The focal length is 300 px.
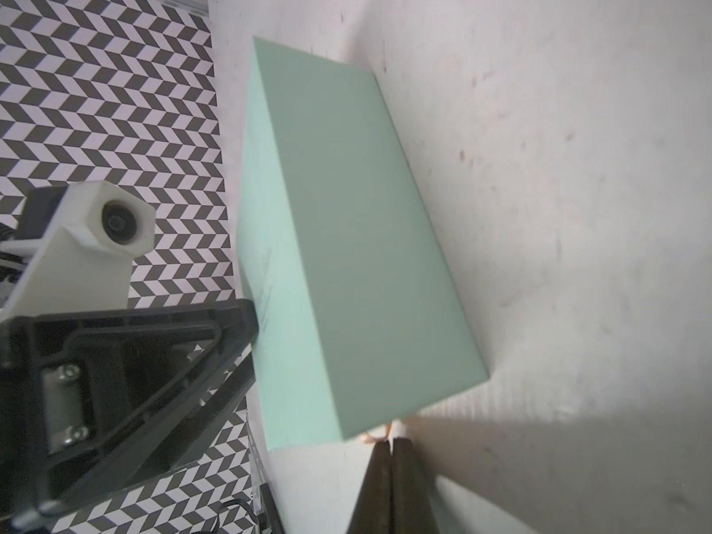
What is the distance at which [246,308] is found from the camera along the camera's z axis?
12.3 cm

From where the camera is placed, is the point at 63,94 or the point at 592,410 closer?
the point at 592,410

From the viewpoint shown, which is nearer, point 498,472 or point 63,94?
point 498,472

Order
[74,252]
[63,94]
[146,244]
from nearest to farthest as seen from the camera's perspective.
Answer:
[74,252], [146,244], [63,94]

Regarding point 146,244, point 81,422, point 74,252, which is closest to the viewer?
point 81,422

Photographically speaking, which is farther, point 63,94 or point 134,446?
point 63,94

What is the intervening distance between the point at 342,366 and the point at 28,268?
0.159m

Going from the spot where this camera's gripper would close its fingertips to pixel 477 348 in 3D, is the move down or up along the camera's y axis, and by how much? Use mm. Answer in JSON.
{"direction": "up", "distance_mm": 36}

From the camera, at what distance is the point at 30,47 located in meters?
0.460

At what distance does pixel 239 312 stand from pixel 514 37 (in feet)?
0.381

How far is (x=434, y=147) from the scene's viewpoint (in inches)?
2.57

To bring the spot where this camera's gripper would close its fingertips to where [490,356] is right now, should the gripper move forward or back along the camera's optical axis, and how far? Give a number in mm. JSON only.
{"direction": "back", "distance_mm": 33}

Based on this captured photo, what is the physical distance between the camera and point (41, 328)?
4.51 inches

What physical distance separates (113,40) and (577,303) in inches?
28.53

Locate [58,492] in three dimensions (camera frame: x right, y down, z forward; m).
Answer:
(-0.099, 0.070, 0.100)

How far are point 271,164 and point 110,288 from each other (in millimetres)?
141

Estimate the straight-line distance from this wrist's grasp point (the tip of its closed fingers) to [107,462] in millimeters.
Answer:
95

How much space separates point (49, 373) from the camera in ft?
0.364

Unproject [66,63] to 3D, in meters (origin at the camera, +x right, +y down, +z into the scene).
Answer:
(-0.453, -0.296, 0.479)

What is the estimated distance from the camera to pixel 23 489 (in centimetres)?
9.9

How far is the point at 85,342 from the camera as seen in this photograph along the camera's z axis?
0.119 metres

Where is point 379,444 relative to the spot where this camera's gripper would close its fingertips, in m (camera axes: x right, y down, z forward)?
(0.000, -0.005, -0.009)

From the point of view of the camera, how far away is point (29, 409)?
0.345 ft

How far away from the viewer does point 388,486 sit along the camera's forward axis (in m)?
0.068

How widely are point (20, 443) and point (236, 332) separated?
75 mm

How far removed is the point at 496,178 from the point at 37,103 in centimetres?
69.3

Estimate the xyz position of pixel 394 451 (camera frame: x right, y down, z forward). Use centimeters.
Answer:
(1.1, 4.7, 8.1)
